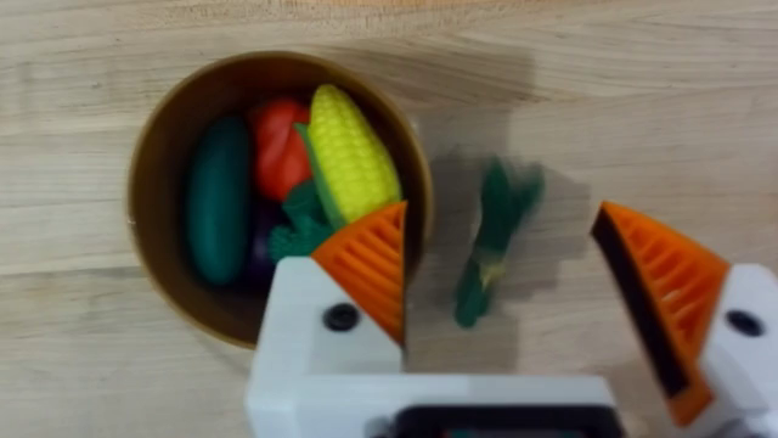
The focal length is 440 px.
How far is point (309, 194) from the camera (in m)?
0.209
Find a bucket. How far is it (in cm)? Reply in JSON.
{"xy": [152, 195], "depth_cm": 20.4}
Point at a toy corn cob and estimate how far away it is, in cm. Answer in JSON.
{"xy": [350, 152], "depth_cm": 19.2}
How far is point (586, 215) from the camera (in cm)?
29.0
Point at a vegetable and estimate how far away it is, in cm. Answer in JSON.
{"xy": [492, 243], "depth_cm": 27.4}
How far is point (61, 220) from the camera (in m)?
0.288
